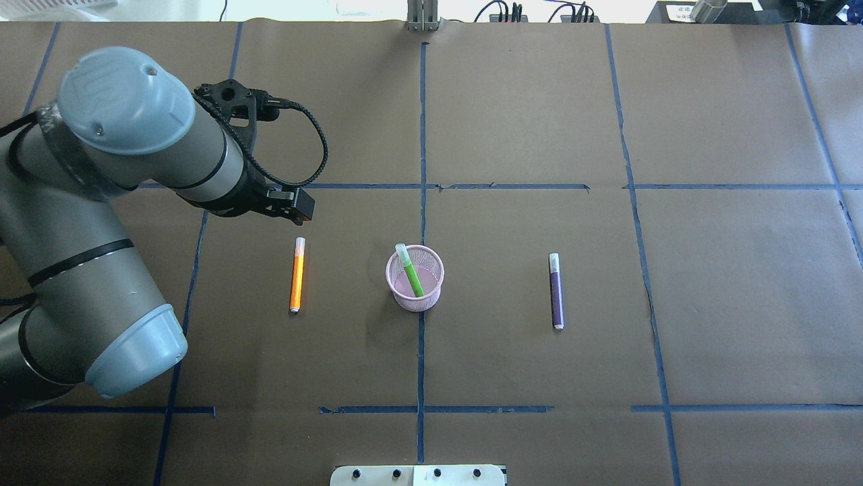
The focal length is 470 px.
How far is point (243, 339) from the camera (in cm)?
79.2
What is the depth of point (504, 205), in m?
0.886
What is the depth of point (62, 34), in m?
1.021
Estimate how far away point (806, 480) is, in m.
0.729
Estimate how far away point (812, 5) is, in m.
1.183
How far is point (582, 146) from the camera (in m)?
0.934
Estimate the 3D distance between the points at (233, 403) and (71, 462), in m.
0.247
